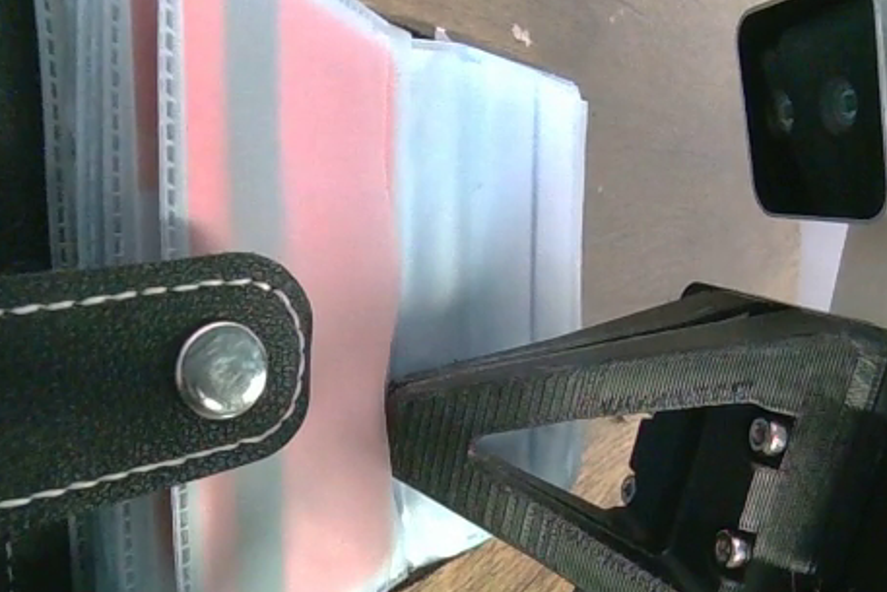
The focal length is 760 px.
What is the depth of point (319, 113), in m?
0.101
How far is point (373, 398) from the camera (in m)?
0.126
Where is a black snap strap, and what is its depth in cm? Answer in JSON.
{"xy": [45, 398], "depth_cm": 6.4}
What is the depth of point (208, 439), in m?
0.075
